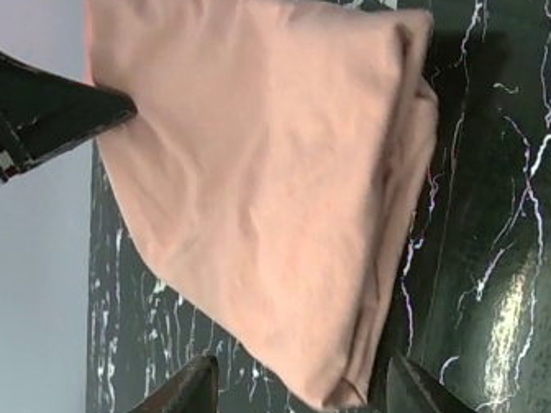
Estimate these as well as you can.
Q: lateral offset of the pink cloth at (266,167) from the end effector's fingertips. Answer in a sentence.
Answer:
With respect to the gripper tips, the lateral displacement of the pink cloth at (266,167) is 2.1 cm left.
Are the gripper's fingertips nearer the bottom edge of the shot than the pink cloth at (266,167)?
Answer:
Yes.
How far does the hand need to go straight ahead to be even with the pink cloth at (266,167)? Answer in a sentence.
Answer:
Only counting the approach direction, the pink cloth at (266,167) is forward of the fingertip plane by 20.5 cm.
